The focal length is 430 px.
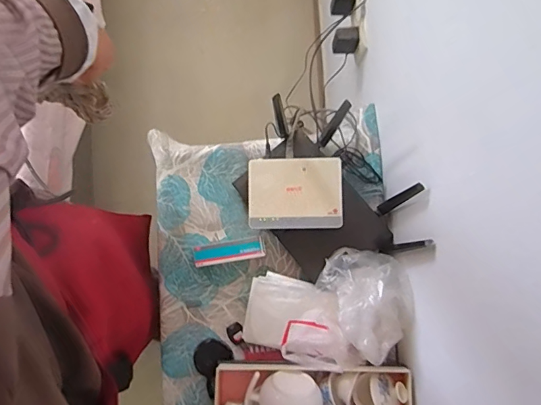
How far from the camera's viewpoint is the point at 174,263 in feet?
2.288

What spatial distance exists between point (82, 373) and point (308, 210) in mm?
398

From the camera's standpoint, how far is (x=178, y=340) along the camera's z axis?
0.676 meters

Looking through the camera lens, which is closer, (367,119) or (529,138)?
(367,119)

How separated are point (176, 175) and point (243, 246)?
0.166 m

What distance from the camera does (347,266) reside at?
63.2 centimetres

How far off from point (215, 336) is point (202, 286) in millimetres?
82

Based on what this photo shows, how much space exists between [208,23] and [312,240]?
1.174 meters

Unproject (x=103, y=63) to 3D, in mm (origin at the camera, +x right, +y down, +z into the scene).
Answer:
(-209, -173, 536)

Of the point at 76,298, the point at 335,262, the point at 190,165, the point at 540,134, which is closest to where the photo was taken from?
the point at 76,298

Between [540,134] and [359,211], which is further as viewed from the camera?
[540,134]

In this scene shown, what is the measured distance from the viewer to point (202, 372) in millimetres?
671

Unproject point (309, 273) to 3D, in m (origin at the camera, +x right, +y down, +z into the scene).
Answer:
(0.062, 0.114, 0.691)

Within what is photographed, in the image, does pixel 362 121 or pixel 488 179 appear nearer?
pixel 362 121

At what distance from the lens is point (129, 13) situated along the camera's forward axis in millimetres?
1466

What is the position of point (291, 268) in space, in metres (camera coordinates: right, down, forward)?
(0.034, 0.107, 0.699)

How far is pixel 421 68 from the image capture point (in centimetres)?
175.9

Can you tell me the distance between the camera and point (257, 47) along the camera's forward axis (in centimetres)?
155.9

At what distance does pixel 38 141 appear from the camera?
2.837ft

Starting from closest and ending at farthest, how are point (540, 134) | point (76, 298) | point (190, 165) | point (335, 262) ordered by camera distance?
point (76, 298), point (335, 262), point (190, 165), point (540, 134)

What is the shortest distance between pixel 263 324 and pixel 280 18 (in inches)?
50.81

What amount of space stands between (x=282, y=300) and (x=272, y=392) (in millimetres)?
125

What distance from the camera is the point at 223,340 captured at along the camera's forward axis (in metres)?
0.680
